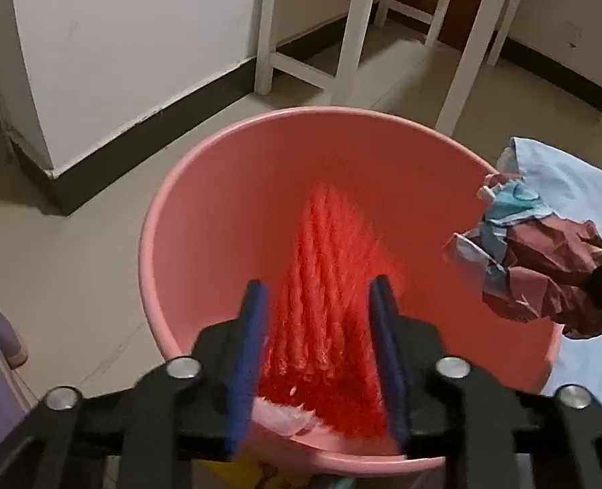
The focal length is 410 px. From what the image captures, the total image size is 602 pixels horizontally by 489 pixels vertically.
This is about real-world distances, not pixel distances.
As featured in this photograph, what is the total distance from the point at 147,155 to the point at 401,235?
779 millimetres

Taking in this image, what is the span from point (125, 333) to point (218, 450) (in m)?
0.677

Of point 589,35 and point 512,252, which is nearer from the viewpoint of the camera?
point 512,252

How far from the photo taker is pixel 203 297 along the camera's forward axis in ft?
0.821

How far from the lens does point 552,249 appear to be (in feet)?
0.444

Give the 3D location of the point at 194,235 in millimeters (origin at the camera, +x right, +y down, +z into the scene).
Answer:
(-61, -4, 233)

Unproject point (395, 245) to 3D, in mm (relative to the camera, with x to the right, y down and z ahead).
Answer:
(72, 1, 308)

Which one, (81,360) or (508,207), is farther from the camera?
(81,360)

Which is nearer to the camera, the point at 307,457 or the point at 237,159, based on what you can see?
the point at 307,457

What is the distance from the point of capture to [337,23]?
136.9 centimetres

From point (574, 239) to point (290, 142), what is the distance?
7.37 inches

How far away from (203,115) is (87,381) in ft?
2.349

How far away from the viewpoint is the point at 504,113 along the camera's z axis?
131.7 cm

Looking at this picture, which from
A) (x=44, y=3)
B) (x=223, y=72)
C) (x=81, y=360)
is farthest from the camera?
(x=223, y=72)

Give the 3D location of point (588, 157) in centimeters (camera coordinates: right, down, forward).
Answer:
(106.5, -28.5, 124.1)

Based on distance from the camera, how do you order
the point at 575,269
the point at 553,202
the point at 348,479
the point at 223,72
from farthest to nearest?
the point at 223,72, the point at 348,479, the point at 553,202, the point at 575,269

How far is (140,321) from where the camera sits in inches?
27.15

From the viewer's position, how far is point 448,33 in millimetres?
1550

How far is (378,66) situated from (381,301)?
144.3 centimetres

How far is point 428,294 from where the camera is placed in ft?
0.993

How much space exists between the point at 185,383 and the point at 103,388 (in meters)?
0.644

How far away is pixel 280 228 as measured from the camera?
1.007ft

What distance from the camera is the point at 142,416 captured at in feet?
0.222
